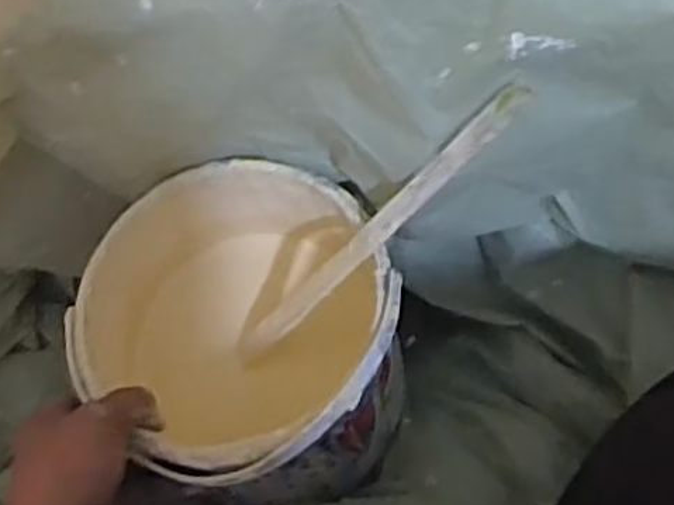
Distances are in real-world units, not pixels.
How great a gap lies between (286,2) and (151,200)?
190mm

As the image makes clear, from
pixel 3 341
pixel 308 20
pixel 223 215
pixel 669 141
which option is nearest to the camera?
pixel 308 20

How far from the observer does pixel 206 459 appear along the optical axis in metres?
0.48

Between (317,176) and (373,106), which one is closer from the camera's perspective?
(373,106)

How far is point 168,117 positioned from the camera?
0.52 meters

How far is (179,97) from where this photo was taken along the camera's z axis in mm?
498

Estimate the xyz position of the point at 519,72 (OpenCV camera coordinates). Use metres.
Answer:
(0.086, -0.085, 0.424)

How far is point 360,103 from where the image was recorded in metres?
0.48

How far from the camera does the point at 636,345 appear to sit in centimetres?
56.9

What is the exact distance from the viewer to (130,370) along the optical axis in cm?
59.2

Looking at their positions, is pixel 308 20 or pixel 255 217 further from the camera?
pixel 255 217

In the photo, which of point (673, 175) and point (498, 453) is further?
point (498, 453)

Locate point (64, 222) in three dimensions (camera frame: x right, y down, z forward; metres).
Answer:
(-0.190, -0.021, 0.652)

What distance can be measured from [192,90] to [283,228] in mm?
159

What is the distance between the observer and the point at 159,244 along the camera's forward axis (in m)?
0.58

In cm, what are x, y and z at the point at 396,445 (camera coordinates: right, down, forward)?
(3.9, 12.8, 61.1)

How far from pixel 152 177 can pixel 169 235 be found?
4.4 cm

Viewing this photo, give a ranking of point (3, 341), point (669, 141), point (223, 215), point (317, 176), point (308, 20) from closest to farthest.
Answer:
point (308, 20) → point (669, 141) → point (317, 176) → point (223, 215) → point (3, 341)

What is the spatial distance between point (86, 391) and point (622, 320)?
330 millimetres

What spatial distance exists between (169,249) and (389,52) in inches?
9.07

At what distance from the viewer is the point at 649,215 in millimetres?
537

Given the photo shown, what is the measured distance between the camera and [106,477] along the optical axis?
445mm

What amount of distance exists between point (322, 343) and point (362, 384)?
0.14 m
